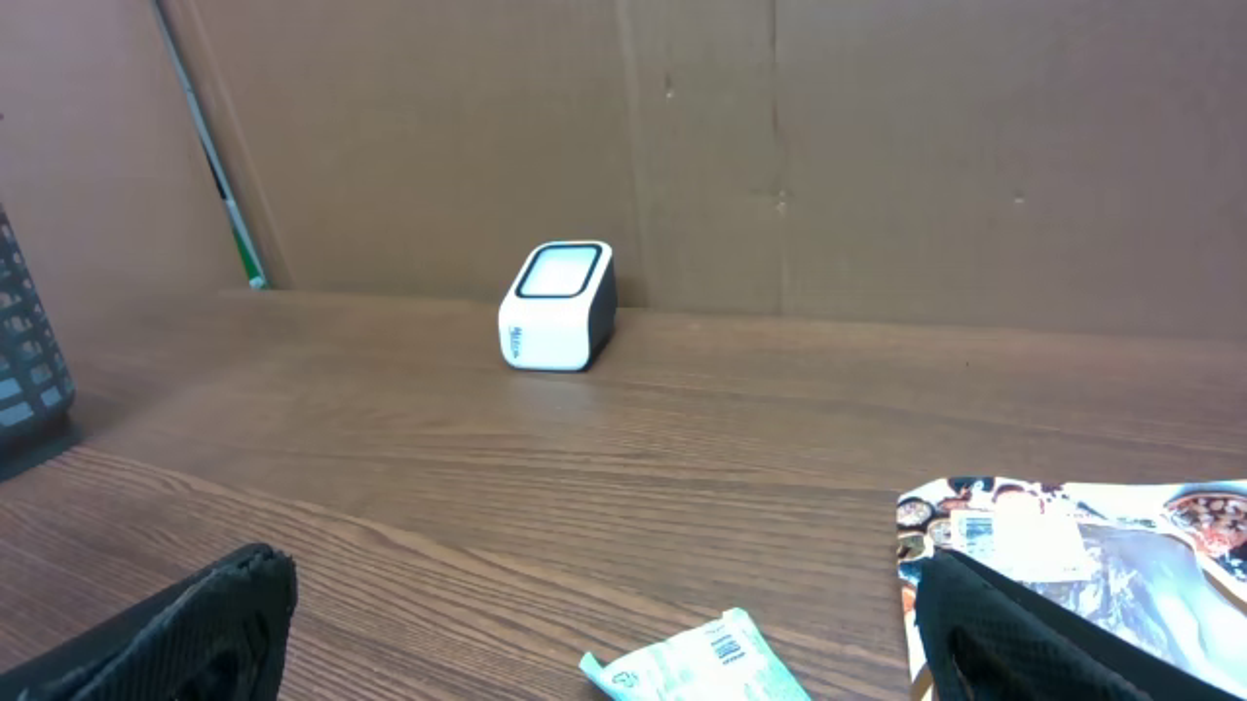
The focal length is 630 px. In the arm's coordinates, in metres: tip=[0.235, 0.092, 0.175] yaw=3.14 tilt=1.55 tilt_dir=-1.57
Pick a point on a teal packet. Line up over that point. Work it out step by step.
Teal packet: pixel (716, 663)
Going straight down, the gripper lands: below the picture
Error right in the picture ≈ 0.021 m
Error up in the picture ≈ 0.112 m
Picture right, in the arm's axes = (cos(yaw), sin(yaw)) = (cos(3.14), sin(3.14)) = (-1.000, 0.002)
Picture up, in the arm's axes = (-sin(yaw), cos(yaw)) = (-0.002, -1.000)
Move = error right × picture right + error up × picture up = 0.021 × (-1.000, 0.002) + 0.112 × (-0.002, -1.000) = (-0.021, -0.112) m
New position = tip + move = (0.235, 0.092) + (-0.021, -0.112) = (0.214, -0.020) m
Length of the move = √((-0.021)² + (-0.112)²) = 0.114 m
Lined up already (within 0.02 m)? 0.114 ≥ 0.02, so no
